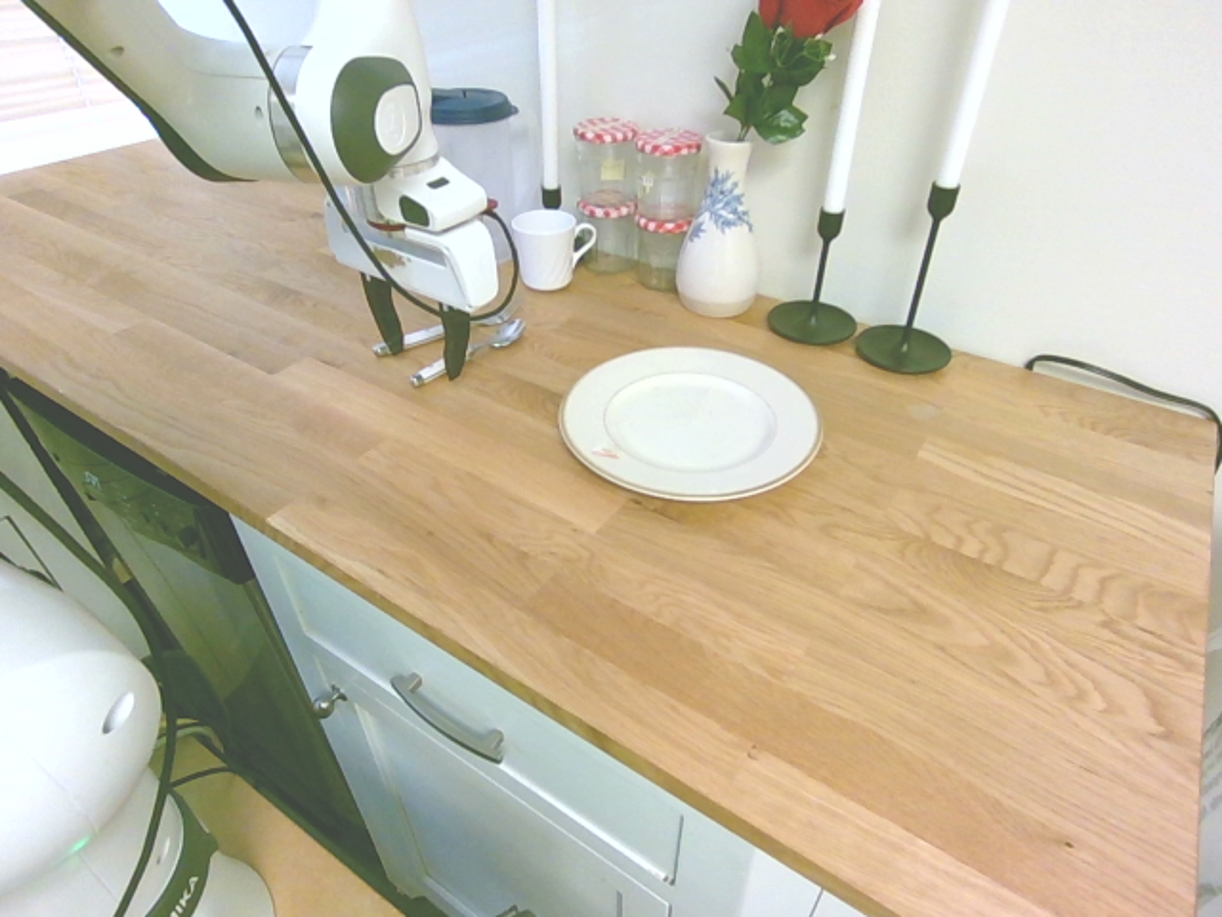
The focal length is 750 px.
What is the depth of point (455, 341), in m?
0.74
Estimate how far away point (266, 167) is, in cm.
54.8
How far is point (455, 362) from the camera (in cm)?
75.5
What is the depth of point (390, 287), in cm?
76.8
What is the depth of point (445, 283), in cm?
67.9
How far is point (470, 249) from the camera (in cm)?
65.2
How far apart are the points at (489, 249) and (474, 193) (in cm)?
4.8
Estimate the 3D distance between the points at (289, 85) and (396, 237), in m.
0.19
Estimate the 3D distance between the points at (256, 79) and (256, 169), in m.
0.06
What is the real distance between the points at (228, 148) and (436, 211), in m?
0.16
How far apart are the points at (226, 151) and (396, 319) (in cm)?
26.5
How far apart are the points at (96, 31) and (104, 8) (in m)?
0.02
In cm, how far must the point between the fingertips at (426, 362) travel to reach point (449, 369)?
5.0
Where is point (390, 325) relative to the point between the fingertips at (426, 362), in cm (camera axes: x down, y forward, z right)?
-3.7, -0.8, -3.6
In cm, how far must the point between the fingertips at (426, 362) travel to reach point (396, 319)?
5.4
